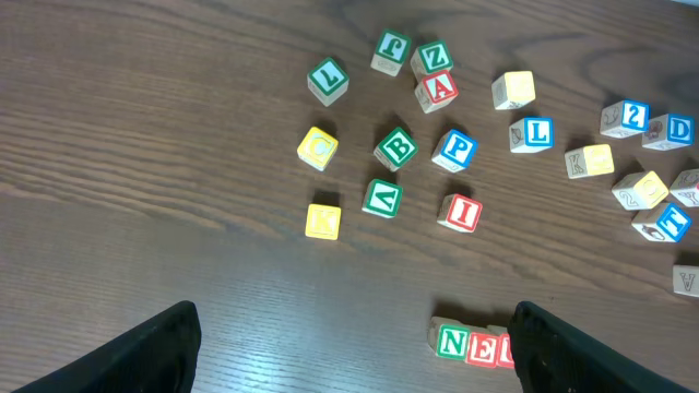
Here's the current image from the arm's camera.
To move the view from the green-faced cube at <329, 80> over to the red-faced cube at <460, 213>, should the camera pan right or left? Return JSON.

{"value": "right"}

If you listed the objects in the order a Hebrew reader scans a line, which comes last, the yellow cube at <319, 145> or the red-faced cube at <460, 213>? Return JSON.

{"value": "the yellow cube"}

